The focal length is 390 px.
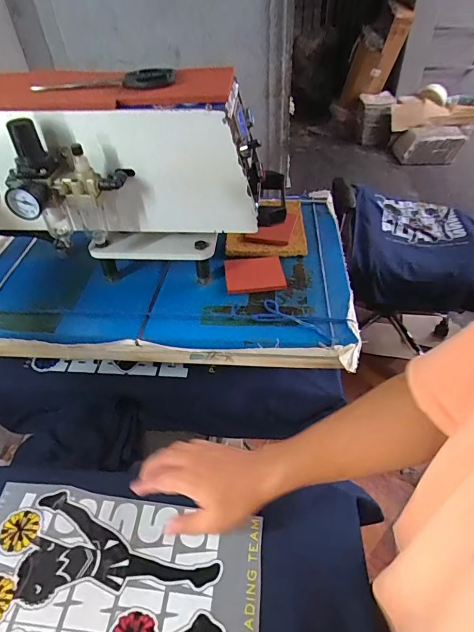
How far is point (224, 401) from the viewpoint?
645mm

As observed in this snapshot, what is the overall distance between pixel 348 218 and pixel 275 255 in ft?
2.986

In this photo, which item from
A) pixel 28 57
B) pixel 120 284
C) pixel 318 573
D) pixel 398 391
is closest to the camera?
pixel 398 391

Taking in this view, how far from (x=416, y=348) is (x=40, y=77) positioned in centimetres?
182.2

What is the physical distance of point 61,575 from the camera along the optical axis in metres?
0.439

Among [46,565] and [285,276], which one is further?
[285,276]

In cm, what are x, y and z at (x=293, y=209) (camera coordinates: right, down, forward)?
(10.8, -20.4, 74.5)

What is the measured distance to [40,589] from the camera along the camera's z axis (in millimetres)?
431

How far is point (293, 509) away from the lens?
48.7cm

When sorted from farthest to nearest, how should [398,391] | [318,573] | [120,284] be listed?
1. [120,284]
2. [318,573]
3. [398,391]

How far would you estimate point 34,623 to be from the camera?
0.409 meters

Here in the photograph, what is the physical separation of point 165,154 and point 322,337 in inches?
12.02

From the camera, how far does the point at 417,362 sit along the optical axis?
385 mm

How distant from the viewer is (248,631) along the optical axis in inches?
15.68

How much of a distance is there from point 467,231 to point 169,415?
1.465m

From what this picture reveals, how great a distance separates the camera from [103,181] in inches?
18.72

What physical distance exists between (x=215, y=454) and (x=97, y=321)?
26.5 centimetres

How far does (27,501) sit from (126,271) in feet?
1.137

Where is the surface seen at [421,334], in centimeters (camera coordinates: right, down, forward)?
(91.8, 9.4, 193.6)

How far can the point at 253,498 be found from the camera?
0.404m

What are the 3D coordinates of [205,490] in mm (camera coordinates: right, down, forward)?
(-33, 182, 406)

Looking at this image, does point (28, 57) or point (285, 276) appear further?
point (28, 57)
